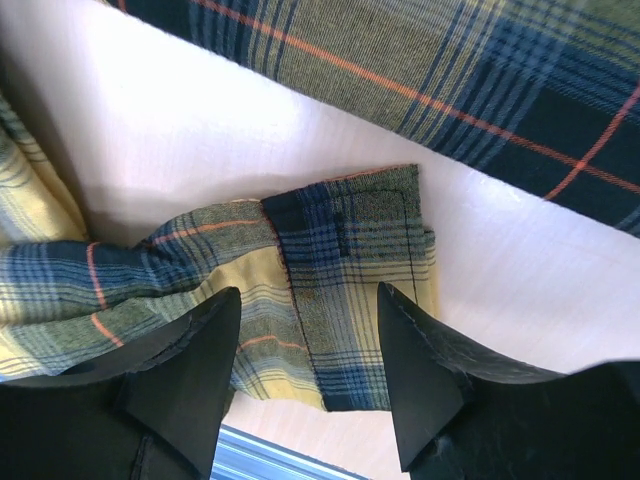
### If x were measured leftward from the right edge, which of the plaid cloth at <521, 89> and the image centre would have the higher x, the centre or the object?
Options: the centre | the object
the centre

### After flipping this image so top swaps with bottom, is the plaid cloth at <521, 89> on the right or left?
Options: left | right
right

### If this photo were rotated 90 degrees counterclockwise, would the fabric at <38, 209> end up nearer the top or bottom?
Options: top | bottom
bottom

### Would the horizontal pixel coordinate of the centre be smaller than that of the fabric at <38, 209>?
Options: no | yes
no

